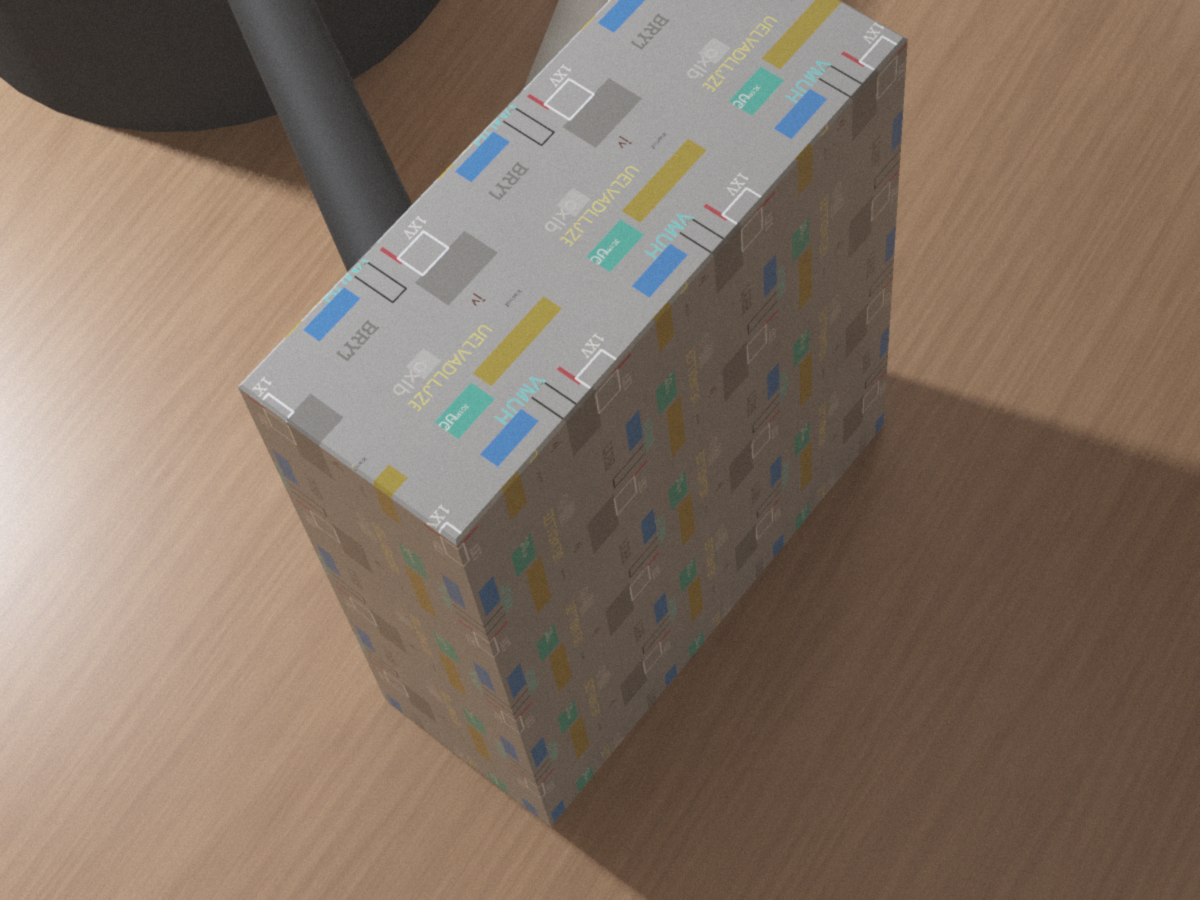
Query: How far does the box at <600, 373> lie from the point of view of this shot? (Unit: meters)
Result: Estimated at 0.469m.
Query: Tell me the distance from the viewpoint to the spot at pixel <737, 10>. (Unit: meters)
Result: Depth: 0.510m.
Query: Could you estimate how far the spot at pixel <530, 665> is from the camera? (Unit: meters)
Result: It's roughly 0.531m from the lens.
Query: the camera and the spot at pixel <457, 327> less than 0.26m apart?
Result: Nope
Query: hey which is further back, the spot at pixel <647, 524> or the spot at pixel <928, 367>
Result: That's the spot at pixel <928, 367>.
